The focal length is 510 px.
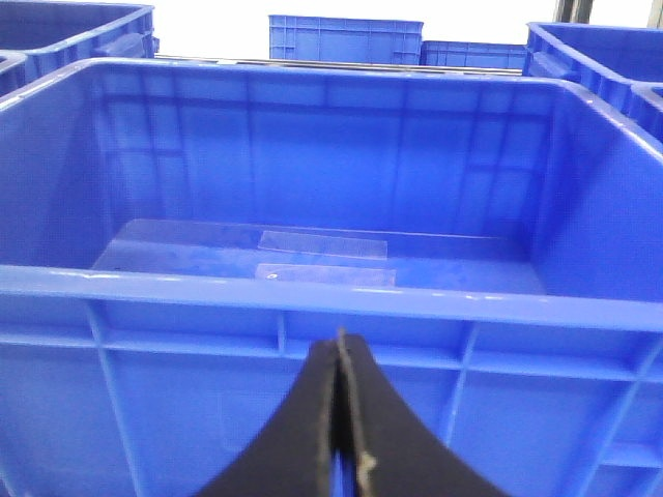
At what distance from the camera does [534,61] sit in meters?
0.671

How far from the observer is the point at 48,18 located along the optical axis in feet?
2.449

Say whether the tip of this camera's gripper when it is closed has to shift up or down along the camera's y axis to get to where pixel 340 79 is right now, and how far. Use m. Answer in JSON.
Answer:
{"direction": "up", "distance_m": 0.168}

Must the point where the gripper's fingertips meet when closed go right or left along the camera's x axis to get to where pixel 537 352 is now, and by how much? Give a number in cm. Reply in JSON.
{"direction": "right", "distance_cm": 7.5}

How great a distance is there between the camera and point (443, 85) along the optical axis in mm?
442

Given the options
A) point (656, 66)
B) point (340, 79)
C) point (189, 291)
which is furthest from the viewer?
point (656, 66)

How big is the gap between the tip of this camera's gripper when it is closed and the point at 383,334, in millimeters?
76

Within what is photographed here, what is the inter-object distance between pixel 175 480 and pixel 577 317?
0.628 feet

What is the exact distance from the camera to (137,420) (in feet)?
0.720

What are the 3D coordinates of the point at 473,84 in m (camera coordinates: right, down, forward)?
(0.125, -0.131, 0.441)

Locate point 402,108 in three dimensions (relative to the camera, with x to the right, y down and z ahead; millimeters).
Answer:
(66, -114, 453)

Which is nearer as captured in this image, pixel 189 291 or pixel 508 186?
pixel 189 291

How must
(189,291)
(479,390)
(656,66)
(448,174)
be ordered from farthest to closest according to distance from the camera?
(656,66), (448,174), (479,390), (189,291)

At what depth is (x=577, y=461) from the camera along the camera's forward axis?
0.225 metres

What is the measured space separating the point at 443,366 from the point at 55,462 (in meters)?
0.185

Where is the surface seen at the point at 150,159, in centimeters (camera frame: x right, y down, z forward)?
(-17.0, -7.3, 49.0)

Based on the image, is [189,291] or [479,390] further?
[479,390]

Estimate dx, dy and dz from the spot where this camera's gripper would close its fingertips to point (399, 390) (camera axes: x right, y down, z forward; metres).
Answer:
(0.025, 0.030, 0.088)

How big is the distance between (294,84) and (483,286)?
24.4cm

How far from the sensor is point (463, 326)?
0.186 m

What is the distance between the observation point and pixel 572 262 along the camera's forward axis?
1.319ft

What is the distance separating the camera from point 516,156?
473 mm

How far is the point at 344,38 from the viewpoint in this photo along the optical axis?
4.666ft

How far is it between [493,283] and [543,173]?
10.9cm

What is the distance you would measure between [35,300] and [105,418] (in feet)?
0.215

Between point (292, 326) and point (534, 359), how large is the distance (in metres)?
0.091
